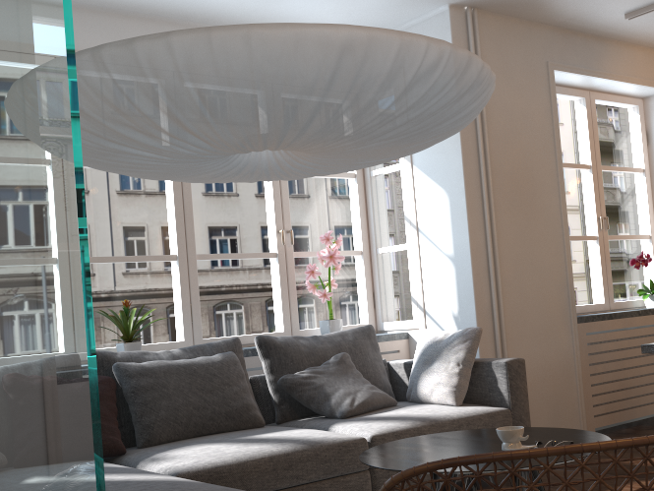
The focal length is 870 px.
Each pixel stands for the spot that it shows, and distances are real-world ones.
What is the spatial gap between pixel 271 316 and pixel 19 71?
53188 millimetres

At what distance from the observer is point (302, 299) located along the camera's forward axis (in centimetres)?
5416

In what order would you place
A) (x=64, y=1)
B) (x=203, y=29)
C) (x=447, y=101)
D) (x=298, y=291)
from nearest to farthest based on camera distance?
(x=64, y=1), (x=203, y=29), (x=447, y=101), (x=298, y=291)

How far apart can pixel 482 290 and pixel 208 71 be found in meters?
3.44

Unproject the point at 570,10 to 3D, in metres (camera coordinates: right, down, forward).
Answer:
(1.57, -1.51, 5.58)

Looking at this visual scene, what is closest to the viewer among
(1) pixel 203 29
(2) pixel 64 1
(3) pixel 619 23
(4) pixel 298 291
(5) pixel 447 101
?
(2) pixel 64 1

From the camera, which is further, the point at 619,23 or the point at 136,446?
the point at 619,23

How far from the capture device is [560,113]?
2019 inches

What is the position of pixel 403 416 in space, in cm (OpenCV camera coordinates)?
(38, 84, 424)

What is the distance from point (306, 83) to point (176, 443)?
231 centimetres

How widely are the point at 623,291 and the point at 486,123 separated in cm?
4808

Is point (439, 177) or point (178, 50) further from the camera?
point (439, 177)

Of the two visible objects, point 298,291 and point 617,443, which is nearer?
point 617,443

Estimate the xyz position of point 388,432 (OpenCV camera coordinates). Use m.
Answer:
(0.29, 0.86, 3.97)

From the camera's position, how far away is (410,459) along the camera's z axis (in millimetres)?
2791

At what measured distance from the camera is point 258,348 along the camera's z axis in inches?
185

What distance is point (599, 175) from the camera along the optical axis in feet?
21.1

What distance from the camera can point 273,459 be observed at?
3587 mm

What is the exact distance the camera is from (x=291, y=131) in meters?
2.36

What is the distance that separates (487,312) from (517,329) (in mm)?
288

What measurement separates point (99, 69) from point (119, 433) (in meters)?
2.18

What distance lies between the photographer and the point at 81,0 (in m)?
4.89

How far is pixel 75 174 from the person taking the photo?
0.85 meters
